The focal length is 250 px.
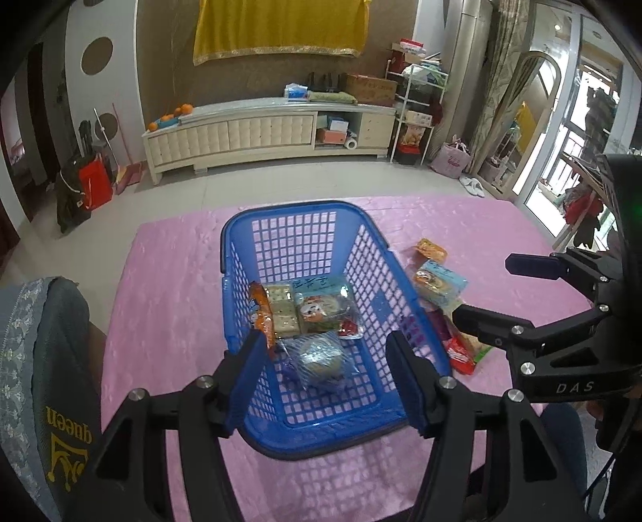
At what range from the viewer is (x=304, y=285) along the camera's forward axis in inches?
12.82

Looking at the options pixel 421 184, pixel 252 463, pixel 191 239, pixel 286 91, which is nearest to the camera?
pixel 252 463

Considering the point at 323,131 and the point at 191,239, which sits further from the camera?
the point at 323,131

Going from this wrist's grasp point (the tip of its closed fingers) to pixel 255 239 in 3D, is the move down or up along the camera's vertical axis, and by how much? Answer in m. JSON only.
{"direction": "up", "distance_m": 0.074}

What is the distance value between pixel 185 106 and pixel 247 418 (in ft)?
5.475

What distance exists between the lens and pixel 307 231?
326 mm

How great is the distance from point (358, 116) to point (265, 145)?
67.1cm

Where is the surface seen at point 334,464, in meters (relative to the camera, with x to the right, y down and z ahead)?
(0.010, 0.222, 0.215)

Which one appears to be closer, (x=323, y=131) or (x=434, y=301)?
(x=434, y=301)

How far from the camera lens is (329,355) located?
0.876 feet

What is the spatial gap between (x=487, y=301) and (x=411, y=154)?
5.398 feet

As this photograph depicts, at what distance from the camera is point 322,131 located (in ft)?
4.904

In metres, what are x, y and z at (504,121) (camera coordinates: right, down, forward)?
(1.605, -1.325, 1.459)

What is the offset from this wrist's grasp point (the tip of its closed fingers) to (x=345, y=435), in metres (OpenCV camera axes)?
(0.014, 0.079, 0.010)

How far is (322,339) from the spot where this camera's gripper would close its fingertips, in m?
0.161

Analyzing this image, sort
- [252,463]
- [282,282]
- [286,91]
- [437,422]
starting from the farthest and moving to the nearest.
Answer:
1. [286,91]
2. [282,282]
3. [252,463]
4. [437,422]

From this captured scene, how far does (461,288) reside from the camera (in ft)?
1.155

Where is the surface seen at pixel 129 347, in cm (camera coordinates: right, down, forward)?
(-29.3, 11.7, 26.7)

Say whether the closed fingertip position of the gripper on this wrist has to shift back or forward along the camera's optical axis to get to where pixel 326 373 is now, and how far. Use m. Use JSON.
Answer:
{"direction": "forward", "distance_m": 0.128}

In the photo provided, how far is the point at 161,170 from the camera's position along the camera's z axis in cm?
127.0

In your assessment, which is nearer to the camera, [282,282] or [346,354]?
[346,354]

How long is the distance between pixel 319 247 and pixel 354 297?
0.087 m

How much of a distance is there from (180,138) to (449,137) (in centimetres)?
197.8

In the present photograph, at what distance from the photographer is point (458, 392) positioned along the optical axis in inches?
2.65

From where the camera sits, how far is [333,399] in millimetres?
270

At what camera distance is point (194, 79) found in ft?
3.753

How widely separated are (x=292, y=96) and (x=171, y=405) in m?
1.680
